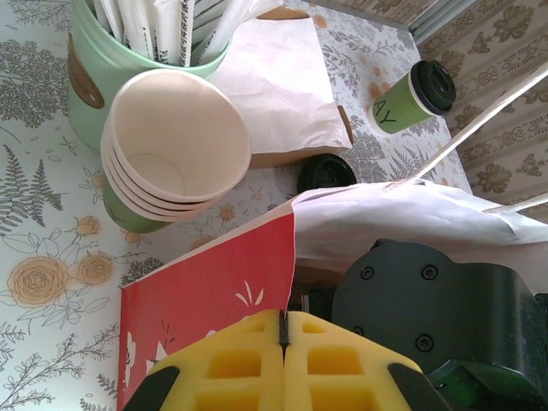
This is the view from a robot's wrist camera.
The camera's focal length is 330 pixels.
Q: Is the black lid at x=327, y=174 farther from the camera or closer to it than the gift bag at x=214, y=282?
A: farther
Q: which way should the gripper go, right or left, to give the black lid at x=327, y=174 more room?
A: left
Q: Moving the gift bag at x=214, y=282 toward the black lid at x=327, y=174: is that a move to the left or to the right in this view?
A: right
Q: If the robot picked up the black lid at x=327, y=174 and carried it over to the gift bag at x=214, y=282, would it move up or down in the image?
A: down
